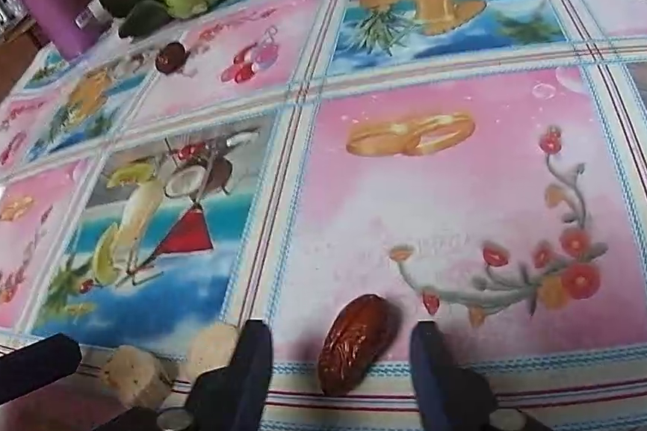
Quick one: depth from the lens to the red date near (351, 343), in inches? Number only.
4.9
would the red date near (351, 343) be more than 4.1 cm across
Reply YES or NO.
NO.
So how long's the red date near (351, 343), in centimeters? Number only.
3.2
